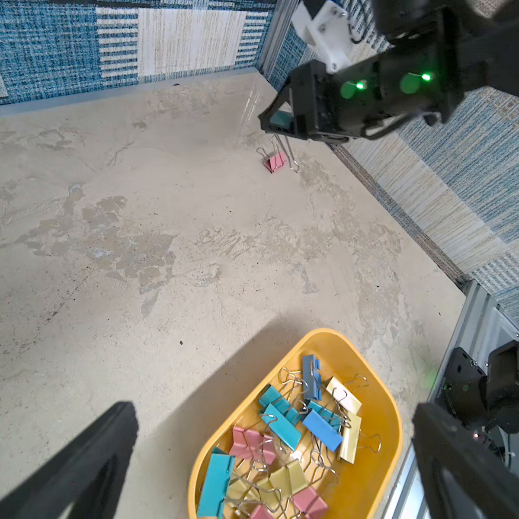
How far should the end effector advance along its axis to be level with the pink clip seen at 252,446 in centimetres? 13.2 cm
If I want the fingers aimed exactly at the pink clip seen at 252,446, how do I shift them without going forward in centimetres? Left: 2.8 cm, down: 23.4 cm
Along the gripper's pointing direction, would the blue binder clip seen at 312,381 lie beyond a 32 cm advance? True or false? False
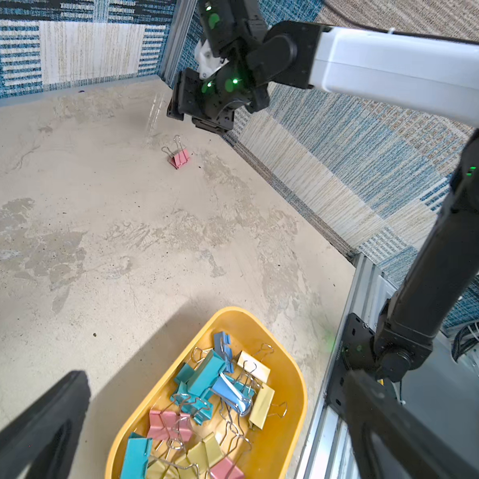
How far should the end effector advance along its axis to be level with the teal metal binder clip seen at 139,444 in centimetres? 9.1 cm
If I want the fingers aimed exactly at the teal metal binder clip seen at 139,444, how do I shift them without going forward in centimetres? Left: 8.1 cm, down: 22.0 cm
Along the gripper's pointing direction, would the blue binder clip seen at 222,341 lie beyond a 10 cm advance? True or false? True
